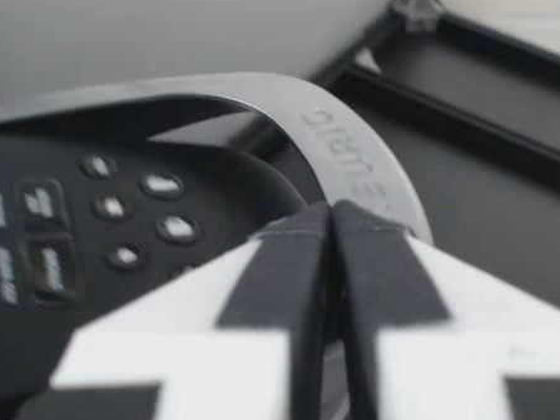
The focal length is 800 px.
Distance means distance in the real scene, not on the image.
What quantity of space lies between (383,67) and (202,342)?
683 mm

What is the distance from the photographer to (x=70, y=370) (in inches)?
2.54

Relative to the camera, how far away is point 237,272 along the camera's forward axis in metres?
0.088

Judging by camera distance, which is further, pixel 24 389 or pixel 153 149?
pixel 153 149

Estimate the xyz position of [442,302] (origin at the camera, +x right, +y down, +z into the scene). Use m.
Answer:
(0.016, 0.009, 0.076)

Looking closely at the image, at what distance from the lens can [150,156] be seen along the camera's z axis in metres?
0.200

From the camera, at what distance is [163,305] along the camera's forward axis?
7.7cm

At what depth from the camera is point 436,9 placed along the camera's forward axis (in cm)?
75.8

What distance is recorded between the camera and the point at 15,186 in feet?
0.598

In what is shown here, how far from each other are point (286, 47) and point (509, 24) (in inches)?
13.12

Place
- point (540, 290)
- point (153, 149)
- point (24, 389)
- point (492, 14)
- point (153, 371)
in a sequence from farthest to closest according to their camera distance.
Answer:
point (492, 14) > point (540, 290) > point (153, 149) > point (24, 389) > point (153, 371)

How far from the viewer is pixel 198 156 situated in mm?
206

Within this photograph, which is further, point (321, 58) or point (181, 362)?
point (321, 58)

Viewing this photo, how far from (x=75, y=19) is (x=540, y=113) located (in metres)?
0.443

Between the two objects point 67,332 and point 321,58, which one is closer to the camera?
point 67,332

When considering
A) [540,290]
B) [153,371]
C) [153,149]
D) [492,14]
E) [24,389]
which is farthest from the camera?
[492,14]

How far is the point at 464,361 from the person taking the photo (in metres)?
0.063

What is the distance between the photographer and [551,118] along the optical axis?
700mm

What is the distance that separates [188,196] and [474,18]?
2.297 ft

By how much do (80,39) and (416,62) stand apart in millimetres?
394

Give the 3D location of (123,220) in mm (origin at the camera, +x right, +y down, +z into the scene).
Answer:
(-35, 2, 181)

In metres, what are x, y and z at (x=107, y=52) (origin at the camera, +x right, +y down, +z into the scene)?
(-0.097, -0.089, 0.454)
